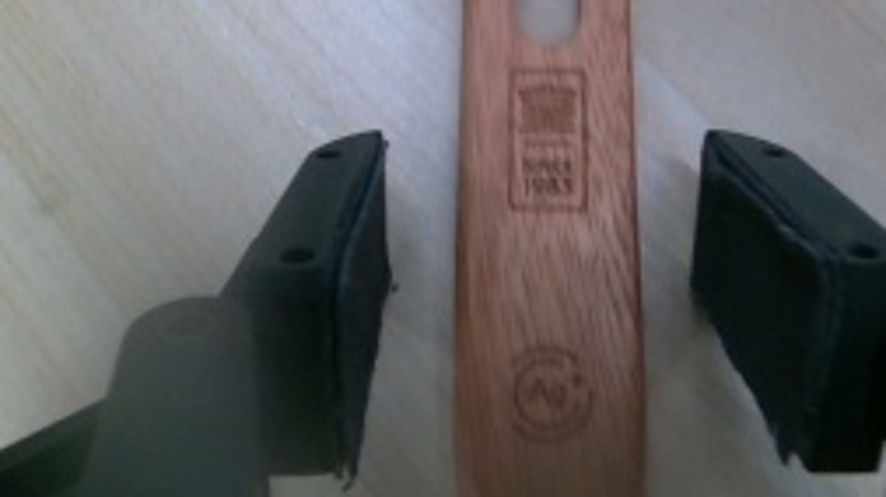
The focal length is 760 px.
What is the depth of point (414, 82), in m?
0.117
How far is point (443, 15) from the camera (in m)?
0.120
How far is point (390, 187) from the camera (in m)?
0.113
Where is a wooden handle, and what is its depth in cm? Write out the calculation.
Location: (548, 201)
Edges: (460, 217), (635, 217)
Span in pixels = 635 - 460 = 175 px
Real span ≈ 2.4 cm
Distance from the camera = focal length × real span / span in pixels = 760 × 2.4 / 175 = 10.4 cm
